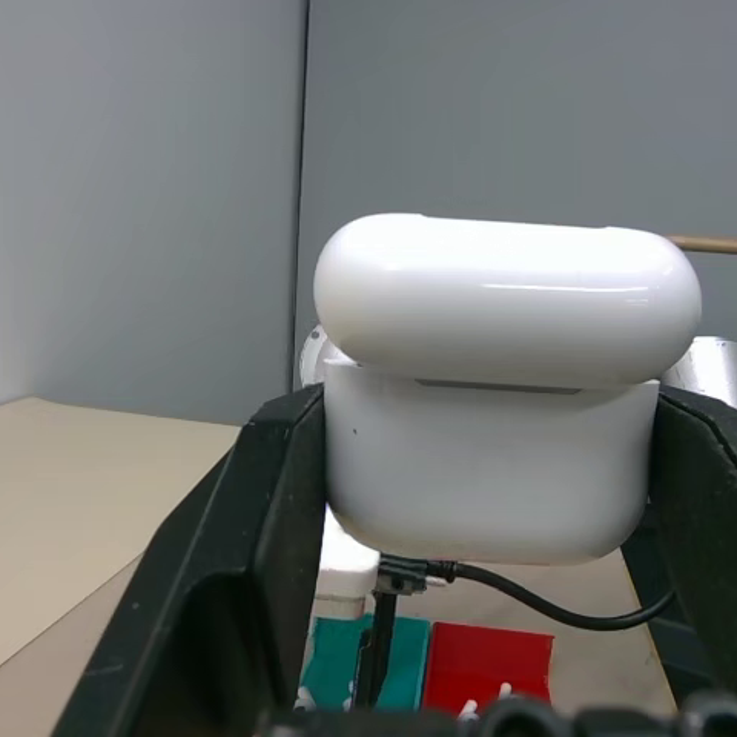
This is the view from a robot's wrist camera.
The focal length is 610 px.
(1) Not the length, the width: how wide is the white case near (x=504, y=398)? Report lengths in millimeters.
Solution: About 48 millimeters.
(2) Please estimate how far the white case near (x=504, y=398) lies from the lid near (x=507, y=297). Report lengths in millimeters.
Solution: That's roughly 18 millimeters.
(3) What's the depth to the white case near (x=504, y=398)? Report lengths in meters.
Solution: It's about 0.09 meters away.
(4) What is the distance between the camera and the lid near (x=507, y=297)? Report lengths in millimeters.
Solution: The camera is 74 millimeters from the lid near (x=507, y=297).
